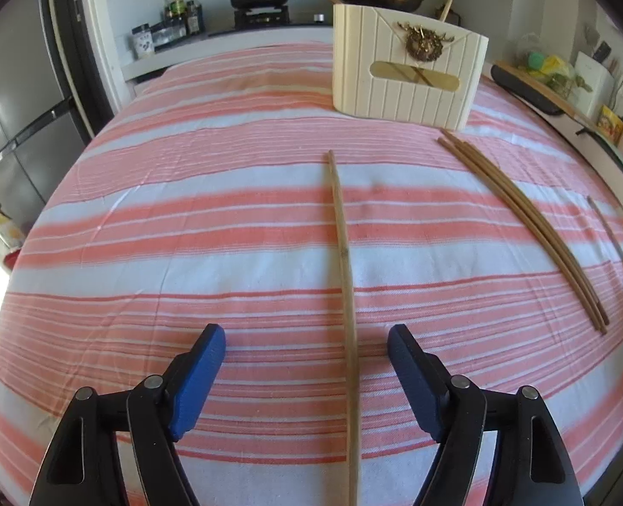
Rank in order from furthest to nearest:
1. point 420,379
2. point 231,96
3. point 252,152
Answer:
point 231,96
point 252,152
point 420,379

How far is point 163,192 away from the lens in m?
0.180

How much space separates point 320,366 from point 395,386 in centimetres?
3.5

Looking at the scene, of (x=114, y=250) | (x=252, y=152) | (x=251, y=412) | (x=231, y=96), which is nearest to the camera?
(x=251, y=412)

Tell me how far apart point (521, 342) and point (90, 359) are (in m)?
0.248

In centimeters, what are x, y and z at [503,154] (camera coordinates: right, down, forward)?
(22.3, -11.5, 23.0)

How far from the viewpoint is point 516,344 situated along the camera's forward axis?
0.109 meters

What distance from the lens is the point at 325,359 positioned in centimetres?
11.2

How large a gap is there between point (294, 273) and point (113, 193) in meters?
0.186

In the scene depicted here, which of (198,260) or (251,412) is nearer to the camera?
(251,412)

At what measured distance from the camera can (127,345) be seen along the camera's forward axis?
0.109 m

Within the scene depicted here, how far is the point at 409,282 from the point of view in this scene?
0.444 feet

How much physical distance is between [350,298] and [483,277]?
86 mm

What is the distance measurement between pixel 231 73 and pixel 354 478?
52.3cm

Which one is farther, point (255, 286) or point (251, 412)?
point (255, 286)

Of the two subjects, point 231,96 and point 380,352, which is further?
point 231,96

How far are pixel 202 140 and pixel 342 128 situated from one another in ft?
0.444

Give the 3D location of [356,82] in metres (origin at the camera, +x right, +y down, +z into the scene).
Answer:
(0.046, -0.170, 0.220)

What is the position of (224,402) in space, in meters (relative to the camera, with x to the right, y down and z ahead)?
(-0.038, 0.065, 0.097)

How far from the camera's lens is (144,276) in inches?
5.32

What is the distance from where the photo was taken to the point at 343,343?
0.380ft

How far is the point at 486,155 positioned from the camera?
0.729ft

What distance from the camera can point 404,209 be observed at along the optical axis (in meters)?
0.168
